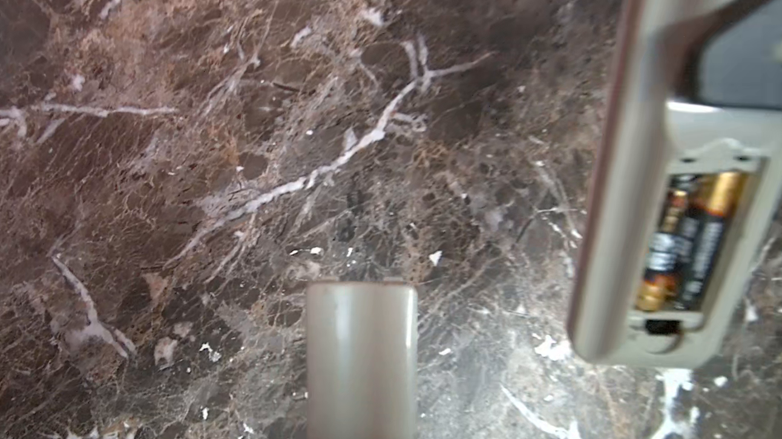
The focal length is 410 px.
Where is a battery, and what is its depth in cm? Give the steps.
Location: (703, 225)
Edges: (675, 306), (724, 172)
Span in the image = √((724 - 675)² + (306 - 172)²) = 143 px
True span ≈ 4.2 cm
Depth = focal length × true span / span in the image = 410 × 4.2 / 143 = 12.0 cm
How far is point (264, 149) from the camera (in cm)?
24.5
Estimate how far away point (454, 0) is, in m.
0.256
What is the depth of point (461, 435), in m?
0.229
